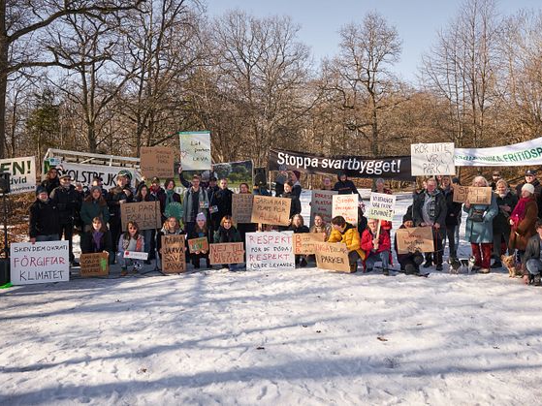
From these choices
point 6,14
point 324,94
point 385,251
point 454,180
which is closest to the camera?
point 385,251

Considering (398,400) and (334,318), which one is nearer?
(398,400)

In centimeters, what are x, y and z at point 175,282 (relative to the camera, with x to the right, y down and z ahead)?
(-173, 144, 809)

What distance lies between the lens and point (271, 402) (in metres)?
3.78

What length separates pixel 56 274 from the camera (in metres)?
8.21

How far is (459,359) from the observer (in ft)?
14.8

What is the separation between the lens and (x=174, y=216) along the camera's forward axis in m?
10.4

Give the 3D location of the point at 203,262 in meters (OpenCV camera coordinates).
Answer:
(-1.54, 1.35, 10.14)

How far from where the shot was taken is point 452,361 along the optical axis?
175 inches

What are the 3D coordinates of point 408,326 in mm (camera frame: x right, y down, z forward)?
(1757, 1569, 5511)

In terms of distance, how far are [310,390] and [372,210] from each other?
5409 millimetres

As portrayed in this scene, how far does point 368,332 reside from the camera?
5306 millimetres

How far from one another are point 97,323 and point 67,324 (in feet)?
1.25

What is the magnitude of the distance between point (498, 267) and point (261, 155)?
96.7 feet

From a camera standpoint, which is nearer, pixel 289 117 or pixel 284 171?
pixel 284 171

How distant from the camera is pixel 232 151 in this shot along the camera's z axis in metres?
36.6

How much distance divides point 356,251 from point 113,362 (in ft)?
16.8

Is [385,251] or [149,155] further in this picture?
[149,155]

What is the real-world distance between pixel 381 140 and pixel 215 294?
30.4 m

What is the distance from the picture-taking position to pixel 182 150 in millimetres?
10785

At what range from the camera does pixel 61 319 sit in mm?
6119

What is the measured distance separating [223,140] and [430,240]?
27.3m

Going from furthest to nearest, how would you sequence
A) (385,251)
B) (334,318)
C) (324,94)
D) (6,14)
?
(324,94), (6,14), (385,251), (334,318)
